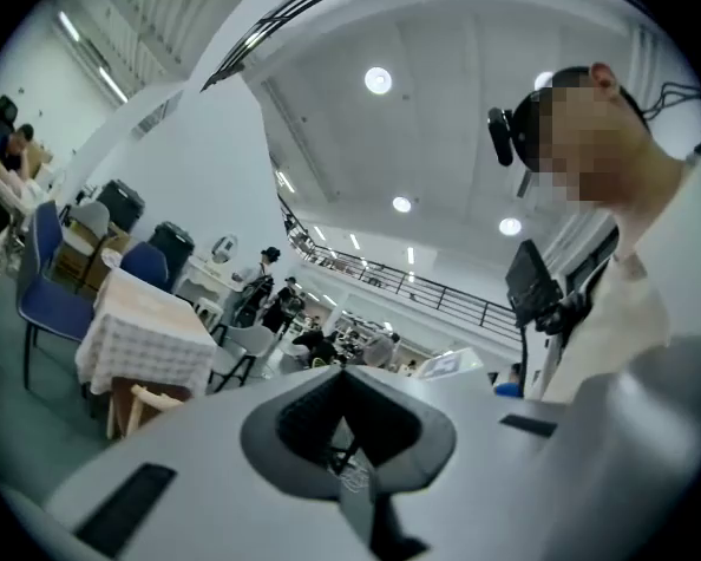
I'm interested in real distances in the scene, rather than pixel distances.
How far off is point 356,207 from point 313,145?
2832 millimetres

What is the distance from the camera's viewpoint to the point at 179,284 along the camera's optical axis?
2052 mm

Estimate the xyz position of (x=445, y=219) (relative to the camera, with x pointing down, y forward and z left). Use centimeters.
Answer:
(-206.7, 547.3, -322.5)

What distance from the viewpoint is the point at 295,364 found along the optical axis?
12.003 feet

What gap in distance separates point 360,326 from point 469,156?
549.1 centimetres

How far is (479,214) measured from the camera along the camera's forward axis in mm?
4597

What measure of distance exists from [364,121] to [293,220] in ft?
13.014

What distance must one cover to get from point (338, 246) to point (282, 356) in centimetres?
589.6

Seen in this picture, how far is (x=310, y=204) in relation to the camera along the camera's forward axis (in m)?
7.734

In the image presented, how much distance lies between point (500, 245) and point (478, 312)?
240.2cm

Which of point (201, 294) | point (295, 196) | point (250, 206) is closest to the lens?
point (201, 294)

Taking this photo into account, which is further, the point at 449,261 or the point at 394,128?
the point at 449,261

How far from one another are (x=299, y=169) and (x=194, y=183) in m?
5.359

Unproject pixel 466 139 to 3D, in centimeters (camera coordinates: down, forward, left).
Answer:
(-334.0, 317.1, -281.4)

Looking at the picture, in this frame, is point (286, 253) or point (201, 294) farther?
point (286, 253)

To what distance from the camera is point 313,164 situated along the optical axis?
235.65 inches

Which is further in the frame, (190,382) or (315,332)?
(315,332)

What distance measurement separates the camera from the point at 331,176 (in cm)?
628.2

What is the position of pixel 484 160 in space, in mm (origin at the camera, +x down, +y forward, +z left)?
(-2965, 3327, -3350)

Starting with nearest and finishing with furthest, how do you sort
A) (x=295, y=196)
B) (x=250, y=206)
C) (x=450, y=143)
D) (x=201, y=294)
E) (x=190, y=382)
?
(x=190, y=382)
(x=201, y=294)
(x=250, y=206)
(x=450, y=143)
(x=295, y=196)

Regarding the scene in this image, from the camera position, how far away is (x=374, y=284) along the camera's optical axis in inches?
230.72

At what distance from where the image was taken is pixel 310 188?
706.7cm

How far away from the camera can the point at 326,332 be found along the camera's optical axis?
5105 millimetres
